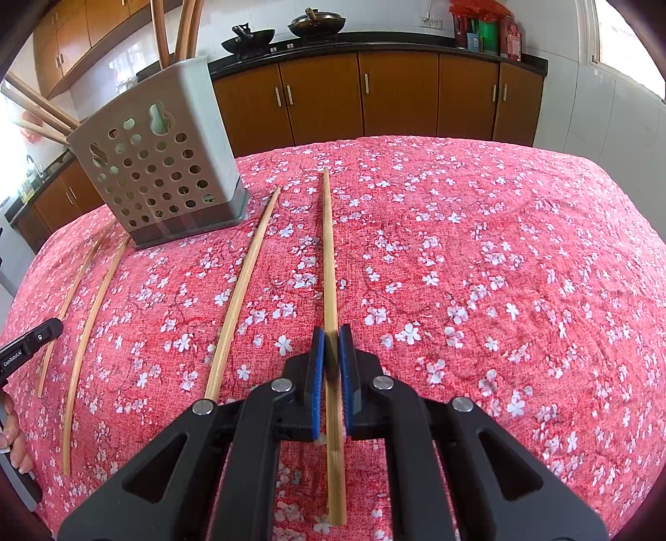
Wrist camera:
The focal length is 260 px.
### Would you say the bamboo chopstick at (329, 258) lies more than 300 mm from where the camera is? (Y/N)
N.

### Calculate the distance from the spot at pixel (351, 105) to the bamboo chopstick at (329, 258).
1248 mm.

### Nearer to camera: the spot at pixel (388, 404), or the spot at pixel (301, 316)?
The spot at pixel (388, 404).

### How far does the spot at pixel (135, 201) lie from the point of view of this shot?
168 mm.

